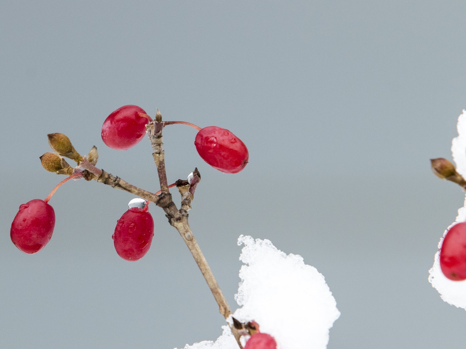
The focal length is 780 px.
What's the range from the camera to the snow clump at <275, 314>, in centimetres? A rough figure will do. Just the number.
20
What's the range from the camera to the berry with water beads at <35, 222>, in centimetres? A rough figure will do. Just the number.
22
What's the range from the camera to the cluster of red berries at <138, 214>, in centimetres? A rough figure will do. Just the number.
22
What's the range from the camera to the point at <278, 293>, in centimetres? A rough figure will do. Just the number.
21
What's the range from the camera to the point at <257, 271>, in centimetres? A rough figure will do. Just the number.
22
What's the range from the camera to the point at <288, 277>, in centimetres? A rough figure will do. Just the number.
21
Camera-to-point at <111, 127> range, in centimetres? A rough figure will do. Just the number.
22
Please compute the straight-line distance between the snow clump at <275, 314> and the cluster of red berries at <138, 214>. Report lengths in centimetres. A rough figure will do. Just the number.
5
